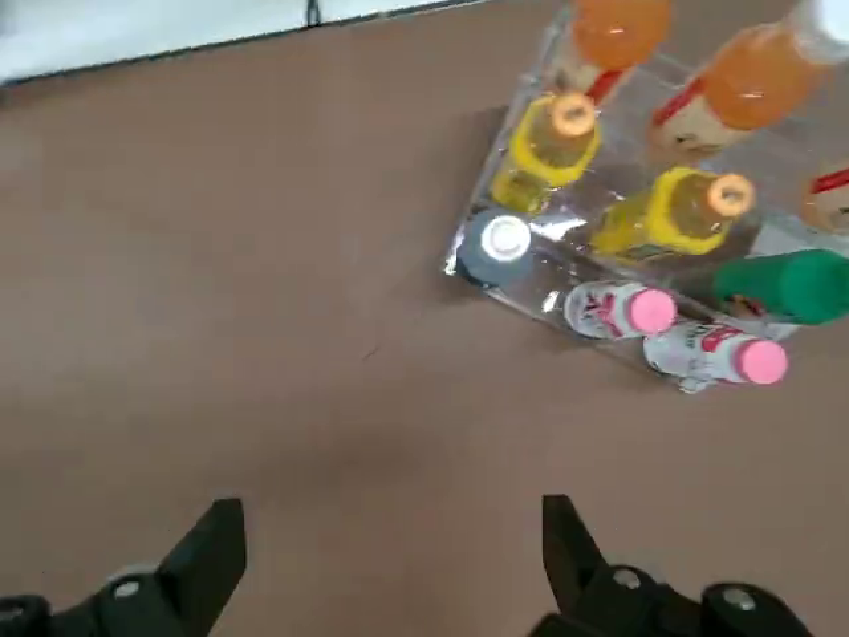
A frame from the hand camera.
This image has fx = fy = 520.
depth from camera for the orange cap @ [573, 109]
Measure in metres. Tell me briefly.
About 0.338 metres from the camera.
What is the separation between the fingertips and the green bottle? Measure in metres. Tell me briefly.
Around 0.425 metres to the green bottle.
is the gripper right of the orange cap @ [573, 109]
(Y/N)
N
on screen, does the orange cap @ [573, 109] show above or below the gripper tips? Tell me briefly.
In the picture, the orange cap @ [573, 109] is above the gripper tips.
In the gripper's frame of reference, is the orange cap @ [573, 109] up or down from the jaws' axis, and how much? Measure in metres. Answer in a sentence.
It's 0.172 metres up in the gripper's frame.
